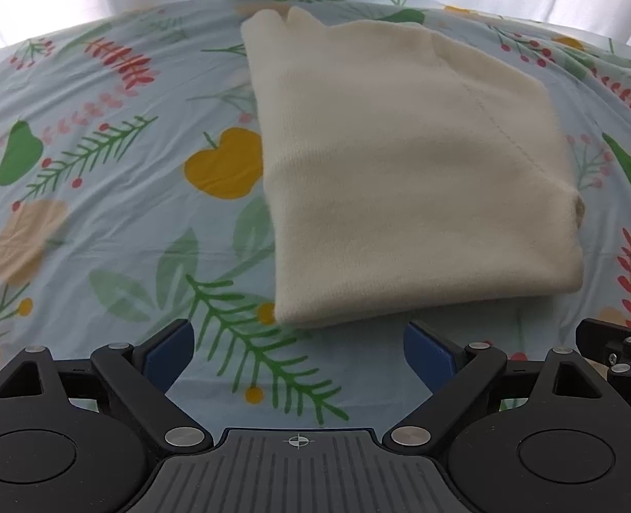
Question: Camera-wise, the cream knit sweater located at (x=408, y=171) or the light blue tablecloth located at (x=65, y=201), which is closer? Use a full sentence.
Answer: From the camera's viewpoint, the closer of the cream knit sweater located at (x=408, y=171) and the light blue tablecloth located at (x=65, y=201) is the cream knit sweater.

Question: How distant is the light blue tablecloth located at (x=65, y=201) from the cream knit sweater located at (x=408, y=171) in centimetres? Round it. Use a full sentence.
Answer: distance from the cream knit sweater located at (x=408, y=171) to the light blue tablecloth located at (x=65, y=201) is roughly 25 centimetres

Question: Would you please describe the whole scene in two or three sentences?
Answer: A folded, cream-coloured fabric item lies on a pale blue cloth printed with leaves, berries and fruit shapes. Dark gripper jaws with blue pads reach in from the bottom of the view. Bright, pale material is visible along the top edge.

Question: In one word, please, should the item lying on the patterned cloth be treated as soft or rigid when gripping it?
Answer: Soft

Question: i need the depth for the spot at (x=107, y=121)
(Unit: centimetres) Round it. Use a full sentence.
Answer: Seen from the camera, the spot at (x=107, y=121) lies at a depth of 29 centimetres.

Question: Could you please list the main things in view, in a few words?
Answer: Folded cream fabric item, patterned cloth, gripper jaws

